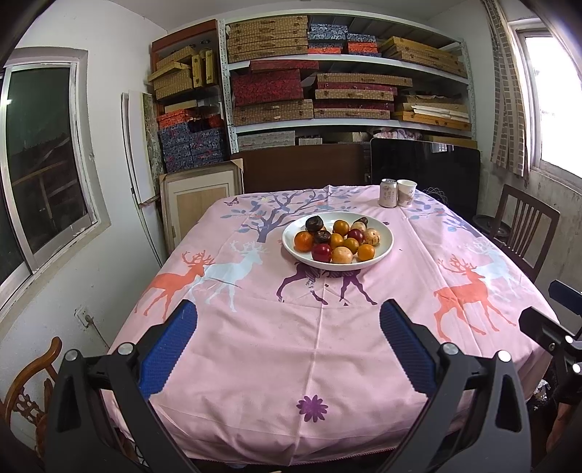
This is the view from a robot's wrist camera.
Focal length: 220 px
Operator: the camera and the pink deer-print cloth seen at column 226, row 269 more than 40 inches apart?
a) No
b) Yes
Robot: a)
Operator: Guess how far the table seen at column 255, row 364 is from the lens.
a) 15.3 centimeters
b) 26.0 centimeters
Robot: b)
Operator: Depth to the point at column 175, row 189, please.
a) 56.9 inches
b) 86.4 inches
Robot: a)
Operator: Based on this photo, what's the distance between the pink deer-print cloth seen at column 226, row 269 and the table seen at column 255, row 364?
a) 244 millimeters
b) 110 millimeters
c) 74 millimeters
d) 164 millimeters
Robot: a)
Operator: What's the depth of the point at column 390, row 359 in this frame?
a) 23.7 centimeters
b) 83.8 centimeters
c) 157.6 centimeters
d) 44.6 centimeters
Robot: a)
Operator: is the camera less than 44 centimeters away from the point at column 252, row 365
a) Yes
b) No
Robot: a)
